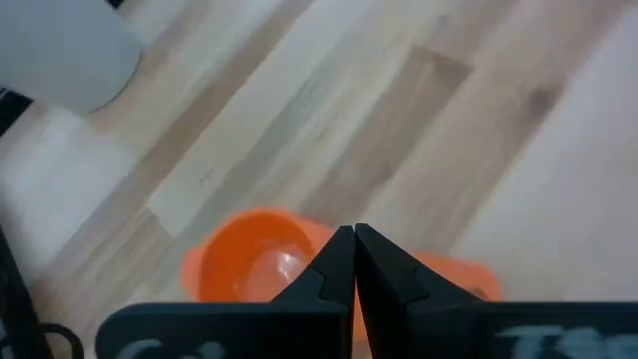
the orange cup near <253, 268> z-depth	0.168 meters
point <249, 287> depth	0.167 meters
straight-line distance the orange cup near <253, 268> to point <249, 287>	0.010 meters
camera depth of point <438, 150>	0.165 meters
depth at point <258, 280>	0.166 meters
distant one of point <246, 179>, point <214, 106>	point <214, 106>
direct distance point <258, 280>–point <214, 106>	0.134 meters
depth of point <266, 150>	0.203 meters
